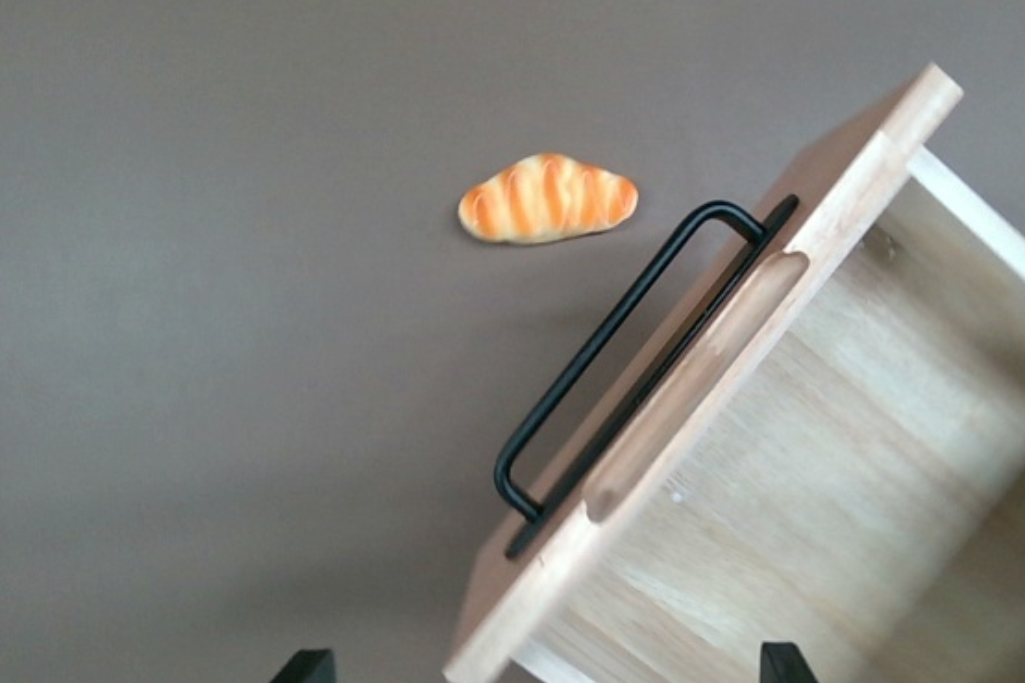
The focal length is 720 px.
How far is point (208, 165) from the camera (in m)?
0.53
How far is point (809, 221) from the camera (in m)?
0.28
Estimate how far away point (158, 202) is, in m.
0.53
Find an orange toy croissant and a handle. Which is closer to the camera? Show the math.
Orange toy croissant: pixel (548, 197), depth: about 52.3 cm
Handle: pixel (759, 234), depth: about 32.3 cm
Depths: 32.3 < 52.3
Closer to the camera: handle
